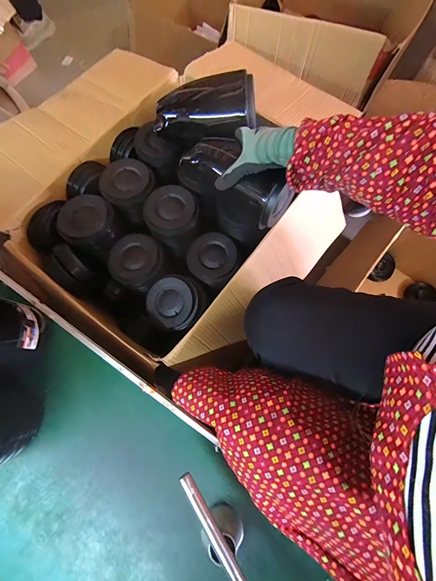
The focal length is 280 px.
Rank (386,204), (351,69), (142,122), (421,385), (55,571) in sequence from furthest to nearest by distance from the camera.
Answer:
(351,69), (142,122), (55,571), (386,204), (421,385)

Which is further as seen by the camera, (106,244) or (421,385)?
(106,244)

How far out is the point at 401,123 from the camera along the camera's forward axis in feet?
1.02

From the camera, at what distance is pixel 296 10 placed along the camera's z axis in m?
1.29

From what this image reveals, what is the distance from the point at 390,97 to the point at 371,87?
0.47 metres

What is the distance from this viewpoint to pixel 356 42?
2.397 ft

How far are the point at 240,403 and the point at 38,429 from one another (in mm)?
352

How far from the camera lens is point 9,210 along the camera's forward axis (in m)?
0.61

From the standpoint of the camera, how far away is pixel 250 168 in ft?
1.45

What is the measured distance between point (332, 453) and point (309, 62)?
3.275ft

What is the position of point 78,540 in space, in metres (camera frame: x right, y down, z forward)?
(-0.205, 0.368, 0.407)

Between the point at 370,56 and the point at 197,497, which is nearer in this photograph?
the point at 197,497

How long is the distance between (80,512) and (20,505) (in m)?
0.09

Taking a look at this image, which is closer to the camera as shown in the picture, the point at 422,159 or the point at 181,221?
the point at 422,159

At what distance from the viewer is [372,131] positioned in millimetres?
323

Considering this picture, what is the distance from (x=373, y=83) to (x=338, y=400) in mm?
909

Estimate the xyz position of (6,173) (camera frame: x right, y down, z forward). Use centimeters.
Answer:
(-48.0, -26.5, 62.8)

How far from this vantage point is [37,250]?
0.64 meters

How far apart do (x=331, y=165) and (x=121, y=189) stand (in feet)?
1.49

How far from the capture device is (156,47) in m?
1.43

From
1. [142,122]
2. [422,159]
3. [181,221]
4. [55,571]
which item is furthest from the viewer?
[142,122]

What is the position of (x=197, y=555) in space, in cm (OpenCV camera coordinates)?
(-3.0, 39.1, 40.8)

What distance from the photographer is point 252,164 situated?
1.429 ft
